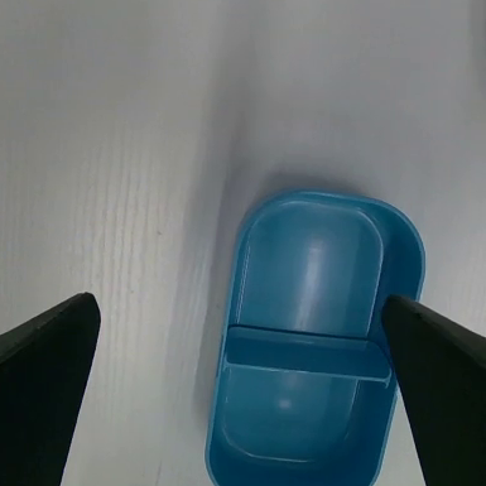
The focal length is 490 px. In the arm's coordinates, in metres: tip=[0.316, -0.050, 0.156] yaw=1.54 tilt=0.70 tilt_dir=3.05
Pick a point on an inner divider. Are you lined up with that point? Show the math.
Inner divider: at (253, 347)
Where the gripper would land if it went straight down: (233, 237)
Gap right in the image ≈ 0.012 m
Gap up in the image ≈ -0.065 m
Image right, in the arm's axes = (cos(yaw), sin(yaw)) = (cos(1.54), sin(1.54)) = (0.031, 1.000)
Image up, in the arm's axes = (-sin(yaw), cos(yaw)) = (-1.000, 0.031)
Move = gap right × image right + gap up × image up = 0.012 × (0.031, 1.000) + (-0.065) × (-1.000, 0.031) = (0.065, 0.010) m
Target = tip + move = (0.316, -0.050) + (0.065, 0.010) = (0.381, -0.040) m
Length of the move = √(0.065² + 0.010²) = 0.066 m
Lined up (within 0.02 m)? 0.066 ≥ 0.02, so no
